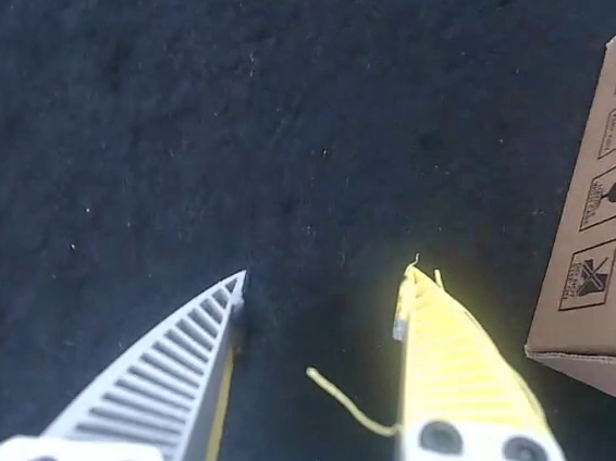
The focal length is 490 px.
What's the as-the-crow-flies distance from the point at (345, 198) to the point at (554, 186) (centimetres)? About 8.5 centimetres.
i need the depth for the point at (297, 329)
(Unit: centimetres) About 17.1 centimetres.
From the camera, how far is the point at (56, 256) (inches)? About 6.6 inches.
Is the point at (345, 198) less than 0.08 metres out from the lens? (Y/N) N.
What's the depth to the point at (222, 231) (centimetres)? About 17.6 centimetres.
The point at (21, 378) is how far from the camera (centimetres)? About 15.6 centimetres.
